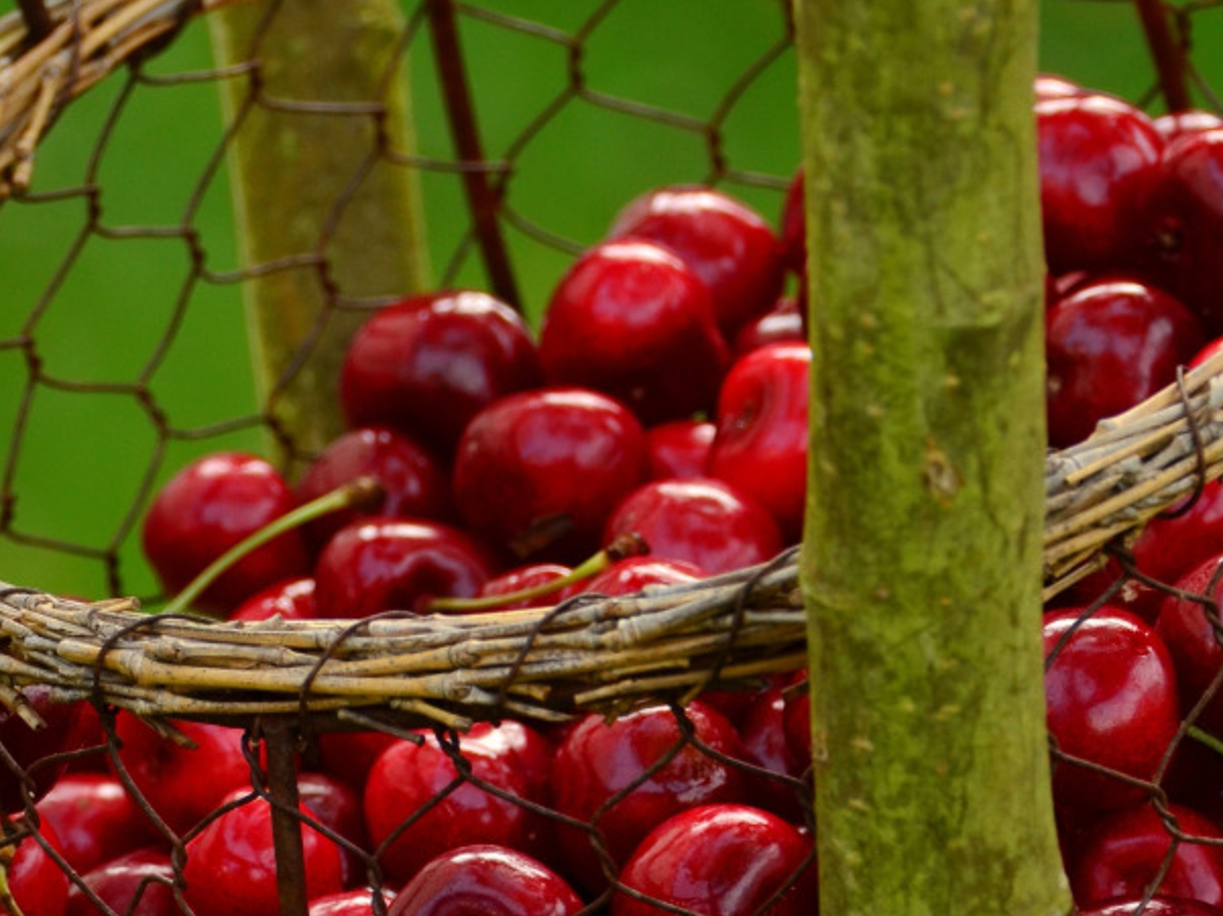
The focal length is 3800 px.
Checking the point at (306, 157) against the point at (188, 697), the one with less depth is the point at (188, 697).
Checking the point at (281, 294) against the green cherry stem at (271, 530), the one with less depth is the green cherry stem at (271, 530).
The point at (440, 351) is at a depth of 54 cm.
